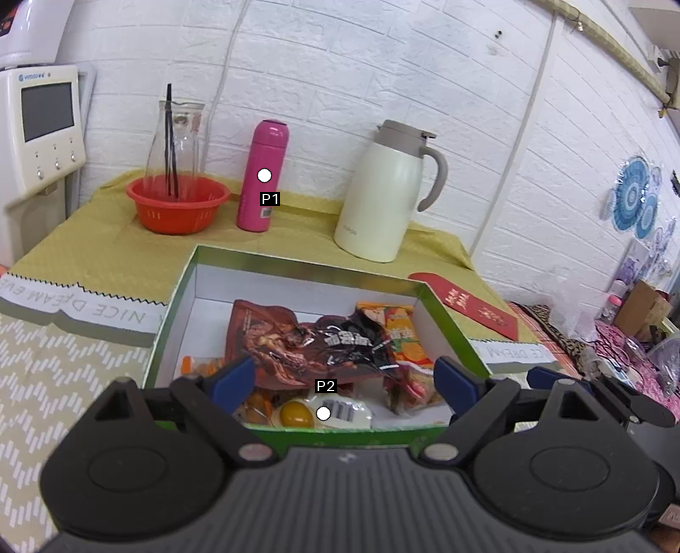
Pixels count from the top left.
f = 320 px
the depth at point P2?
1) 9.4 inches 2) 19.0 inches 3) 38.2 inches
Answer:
1) 9.4 inches
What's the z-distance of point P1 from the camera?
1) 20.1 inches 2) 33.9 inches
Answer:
1) 20.1 inches
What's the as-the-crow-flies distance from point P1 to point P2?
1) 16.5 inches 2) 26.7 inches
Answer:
1) 16.5 inches
